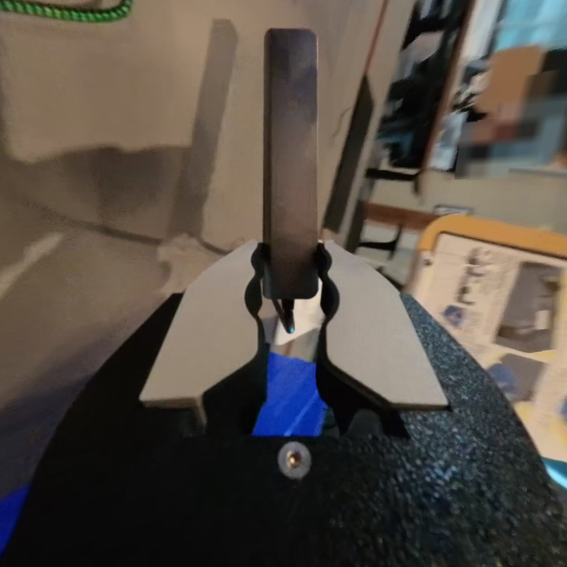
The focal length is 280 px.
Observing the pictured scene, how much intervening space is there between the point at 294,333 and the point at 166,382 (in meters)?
0.419

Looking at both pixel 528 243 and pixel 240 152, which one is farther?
pixel 528 243

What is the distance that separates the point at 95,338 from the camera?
0.565 ft

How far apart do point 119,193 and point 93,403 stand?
0.129m

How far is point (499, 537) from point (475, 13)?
236.2 cm

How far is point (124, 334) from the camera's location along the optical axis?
0.189 meters

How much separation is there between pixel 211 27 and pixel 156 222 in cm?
13.0

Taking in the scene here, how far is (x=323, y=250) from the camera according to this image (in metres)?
0.117

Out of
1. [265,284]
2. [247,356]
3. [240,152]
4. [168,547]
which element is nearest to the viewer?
[168,547]

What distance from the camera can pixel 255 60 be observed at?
21.0 centimetres

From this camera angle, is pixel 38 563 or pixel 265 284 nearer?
pixel 38 563

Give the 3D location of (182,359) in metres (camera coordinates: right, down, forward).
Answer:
(-0.026, 0.019, 0.074)

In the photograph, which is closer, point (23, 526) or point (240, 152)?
point (23, 526)

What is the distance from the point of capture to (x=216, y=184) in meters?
0.219

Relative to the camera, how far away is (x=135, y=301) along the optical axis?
0.188m

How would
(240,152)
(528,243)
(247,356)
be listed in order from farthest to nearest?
(528,243) > (240,152) > (247,356)

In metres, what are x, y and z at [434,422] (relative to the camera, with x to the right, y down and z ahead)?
(0.032, 0.029, 0.061)

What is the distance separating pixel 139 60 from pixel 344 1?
299 mm

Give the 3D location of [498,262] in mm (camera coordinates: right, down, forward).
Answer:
(299, -30, 382)

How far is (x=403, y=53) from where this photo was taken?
204.4 cm

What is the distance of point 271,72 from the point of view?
0.439ft

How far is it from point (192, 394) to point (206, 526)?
2.6 centimetres

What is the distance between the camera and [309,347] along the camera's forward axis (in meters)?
0.600
